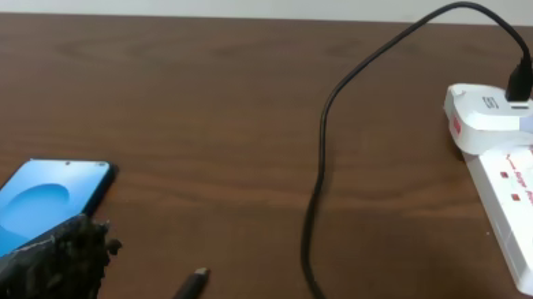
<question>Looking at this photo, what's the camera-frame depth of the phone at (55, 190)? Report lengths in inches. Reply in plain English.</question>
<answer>Roughly 12.6 inches.</answer>
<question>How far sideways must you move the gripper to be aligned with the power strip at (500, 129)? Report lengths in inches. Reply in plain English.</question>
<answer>Maybe 5.5 inches to the right.</answer>
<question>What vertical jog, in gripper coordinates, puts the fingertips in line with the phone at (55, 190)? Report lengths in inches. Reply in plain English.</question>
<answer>It's 5.1 inches down.</answer>
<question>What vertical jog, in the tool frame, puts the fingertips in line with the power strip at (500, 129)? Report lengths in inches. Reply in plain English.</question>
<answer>It's 3.6 inches down in the gripper's frame.</answer>
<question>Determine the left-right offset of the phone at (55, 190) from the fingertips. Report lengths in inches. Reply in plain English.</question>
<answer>That's 7.3 inches to the left.</answer>
